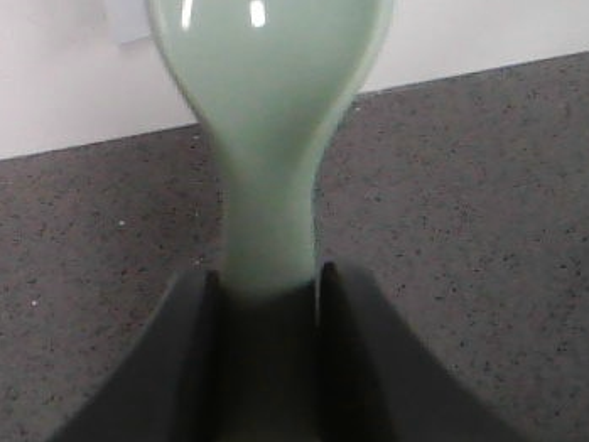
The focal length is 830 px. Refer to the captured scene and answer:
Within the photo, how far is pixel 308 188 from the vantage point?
113mm

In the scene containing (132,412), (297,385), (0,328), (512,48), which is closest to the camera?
(132,412)

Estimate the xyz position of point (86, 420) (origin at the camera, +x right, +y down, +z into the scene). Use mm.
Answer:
(-19, 19, 81)

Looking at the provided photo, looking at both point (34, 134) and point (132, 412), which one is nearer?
point (132, 412)

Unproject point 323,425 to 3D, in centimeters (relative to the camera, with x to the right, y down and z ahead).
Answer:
(0.4, 2.6, 11.3)

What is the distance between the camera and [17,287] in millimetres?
503

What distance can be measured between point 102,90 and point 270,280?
1.421ft

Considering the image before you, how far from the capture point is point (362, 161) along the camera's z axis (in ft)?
1.82

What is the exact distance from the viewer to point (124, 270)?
51.0 centimetres

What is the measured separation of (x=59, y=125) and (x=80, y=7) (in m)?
0.11

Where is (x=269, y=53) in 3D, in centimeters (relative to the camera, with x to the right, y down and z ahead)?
(-0.3, -2.3, 11.2)

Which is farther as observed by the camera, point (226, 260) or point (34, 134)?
point (34, 134)

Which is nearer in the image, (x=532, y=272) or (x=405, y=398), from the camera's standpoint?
(x=405, y=398)

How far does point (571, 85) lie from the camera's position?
591mm

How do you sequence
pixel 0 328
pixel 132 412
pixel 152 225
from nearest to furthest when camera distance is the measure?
1. pixel 132 412
2. pixel 0 328
3. pixel 152 225

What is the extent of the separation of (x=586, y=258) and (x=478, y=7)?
172 mm

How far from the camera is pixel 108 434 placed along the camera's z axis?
78 millimetres

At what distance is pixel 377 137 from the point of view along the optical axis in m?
0.56

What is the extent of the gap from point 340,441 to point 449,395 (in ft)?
0.06

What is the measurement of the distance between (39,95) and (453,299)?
0.28 m

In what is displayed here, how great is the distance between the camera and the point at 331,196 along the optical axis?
540mm

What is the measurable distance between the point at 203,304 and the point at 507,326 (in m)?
0.41

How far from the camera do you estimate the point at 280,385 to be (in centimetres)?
10.9
